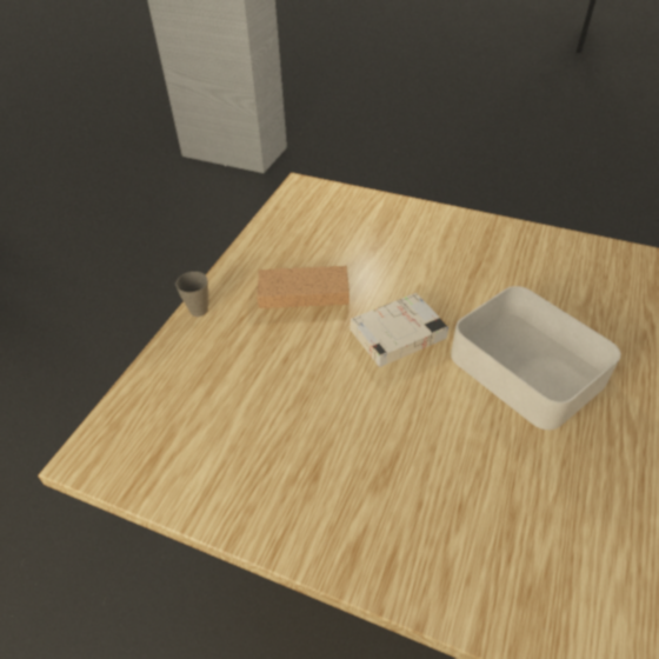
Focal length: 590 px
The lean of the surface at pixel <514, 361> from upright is 90 degrees.
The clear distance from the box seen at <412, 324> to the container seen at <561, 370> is 0.9 inches.
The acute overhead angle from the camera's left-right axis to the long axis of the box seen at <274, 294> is 3 degrees.
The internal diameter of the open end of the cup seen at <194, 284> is 2.2 inches.
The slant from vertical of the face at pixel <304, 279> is 90 degrees.
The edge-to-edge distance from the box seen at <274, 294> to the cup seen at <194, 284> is 3.6 inches.
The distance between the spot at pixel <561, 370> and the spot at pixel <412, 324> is 10.5 inches.
